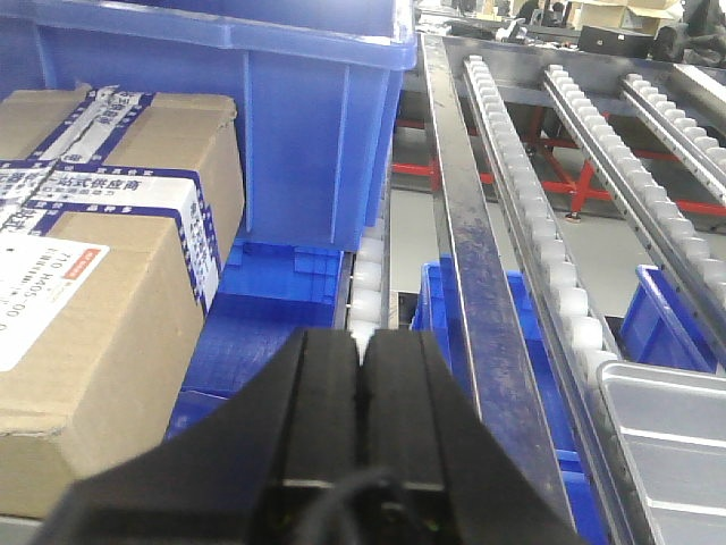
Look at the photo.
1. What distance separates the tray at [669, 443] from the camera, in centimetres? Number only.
34.4
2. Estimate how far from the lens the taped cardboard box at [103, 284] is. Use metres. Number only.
0.241
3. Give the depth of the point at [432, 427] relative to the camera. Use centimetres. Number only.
8.4
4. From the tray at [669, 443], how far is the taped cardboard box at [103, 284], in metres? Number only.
0.335
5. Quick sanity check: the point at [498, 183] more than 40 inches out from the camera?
no
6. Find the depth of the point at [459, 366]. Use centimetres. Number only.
37.1
